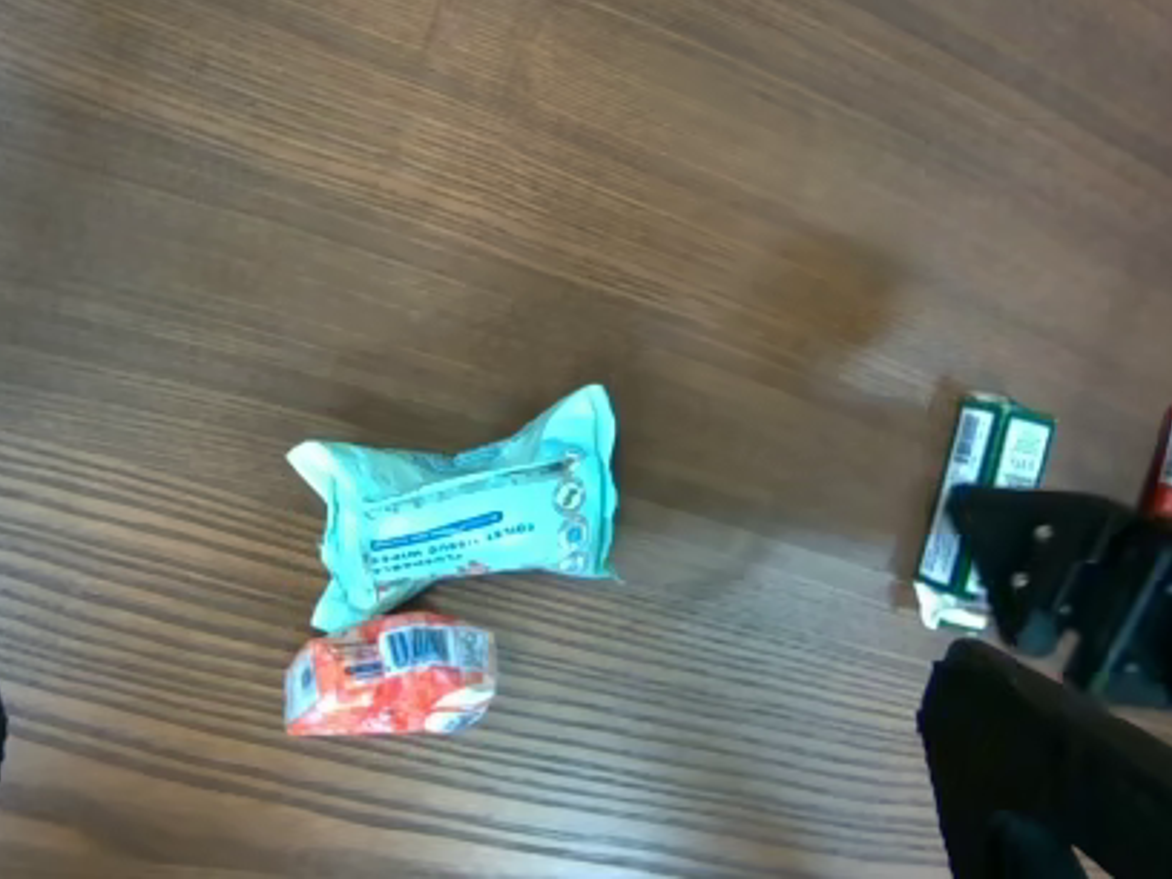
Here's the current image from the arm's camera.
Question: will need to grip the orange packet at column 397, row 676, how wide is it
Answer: 0.041m.

